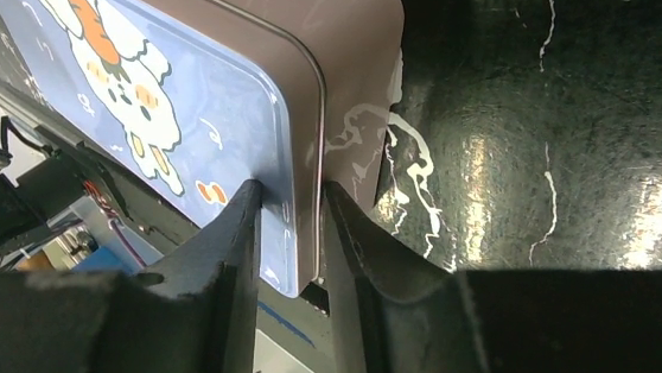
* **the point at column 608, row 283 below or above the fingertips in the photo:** Below
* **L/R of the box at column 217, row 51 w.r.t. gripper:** Left
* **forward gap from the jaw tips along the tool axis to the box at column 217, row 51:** 0.6 cm
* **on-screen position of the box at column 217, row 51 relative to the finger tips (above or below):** Above
